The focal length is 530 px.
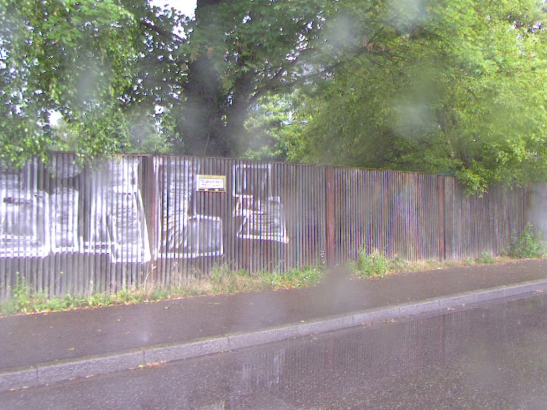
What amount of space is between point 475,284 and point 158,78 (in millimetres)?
7432

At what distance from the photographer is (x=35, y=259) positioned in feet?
22.1

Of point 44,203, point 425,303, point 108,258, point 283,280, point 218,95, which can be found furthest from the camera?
point 218,95

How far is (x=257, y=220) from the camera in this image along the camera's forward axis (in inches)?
362

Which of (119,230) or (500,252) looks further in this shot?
(500,252)

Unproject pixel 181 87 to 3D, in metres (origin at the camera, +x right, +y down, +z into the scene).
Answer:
(-1.74, -2.14, 9.82)

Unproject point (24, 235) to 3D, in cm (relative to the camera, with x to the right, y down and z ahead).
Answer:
(-325, 39, 656)

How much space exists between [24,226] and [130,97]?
4.54m

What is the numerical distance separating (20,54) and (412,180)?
912cm

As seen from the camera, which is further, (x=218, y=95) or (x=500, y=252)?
(x=500, y=252)

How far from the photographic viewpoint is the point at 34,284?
6.74m

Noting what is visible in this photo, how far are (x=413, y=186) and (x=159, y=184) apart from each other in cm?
681

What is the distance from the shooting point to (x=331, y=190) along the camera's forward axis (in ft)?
34.7

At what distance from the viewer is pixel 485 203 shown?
578 inches

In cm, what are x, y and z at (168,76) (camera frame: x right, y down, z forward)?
(-209, -245, 1028)

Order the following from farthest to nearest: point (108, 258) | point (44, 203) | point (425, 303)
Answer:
1. point (425, 303)
2. point (108, 258)
3. point (44, 203)

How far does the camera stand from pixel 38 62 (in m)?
5.81

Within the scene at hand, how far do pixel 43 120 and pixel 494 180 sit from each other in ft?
40.2

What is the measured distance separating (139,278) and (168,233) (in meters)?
0.83

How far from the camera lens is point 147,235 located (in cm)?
768

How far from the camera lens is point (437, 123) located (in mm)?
14210

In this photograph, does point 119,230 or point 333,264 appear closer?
point 119,230

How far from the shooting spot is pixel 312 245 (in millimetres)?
10094
